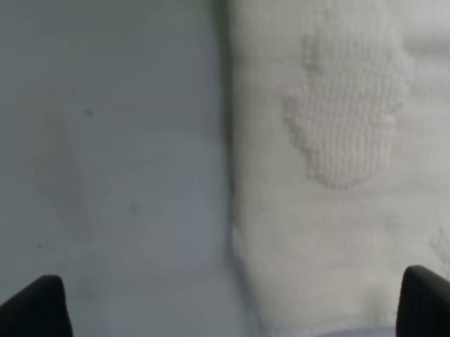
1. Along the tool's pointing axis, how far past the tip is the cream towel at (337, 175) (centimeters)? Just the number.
1.1
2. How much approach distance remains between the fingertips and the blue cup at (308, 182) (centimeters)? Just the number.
not in frame
